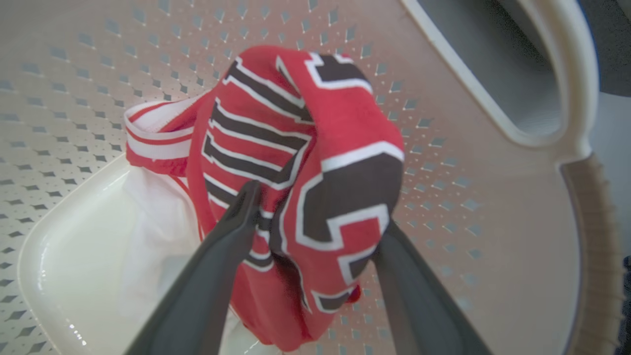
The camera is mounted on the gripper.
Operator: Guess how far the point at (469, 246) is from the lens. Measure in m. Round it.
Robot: 0.12 metres
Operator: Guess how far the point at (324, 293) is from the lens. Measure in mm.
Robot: 84 millimetres
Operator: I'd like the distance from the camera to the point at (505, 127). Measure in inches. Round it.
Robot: 4 inches
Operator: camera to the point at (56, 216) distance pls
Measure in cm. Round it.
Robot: 16 centimetres
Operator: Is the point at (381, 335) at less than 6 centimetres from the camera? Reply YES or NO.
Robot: NO
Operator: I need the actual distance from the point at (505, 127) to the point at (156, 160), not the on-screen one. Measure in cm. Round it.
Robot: 20 centimetres
